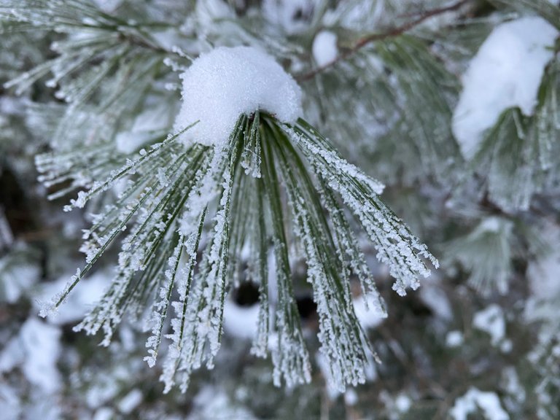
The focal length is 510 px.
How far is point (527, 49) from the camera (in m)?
0.189
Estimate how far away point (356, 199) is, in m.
0.125
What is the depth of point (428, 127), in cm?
22.4
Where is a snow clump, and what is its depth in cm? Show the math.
Position in the image: (502, 78)
Endpoints: (459, 142), (542, 20)
Apparent span = √((542 − 459)² + (142 − 20)²) = 148 px
True span ≈ 5.7 cm
Depth = focal length × true span / apparent span = 510 × 5.7 / 148 = 19.6 cm
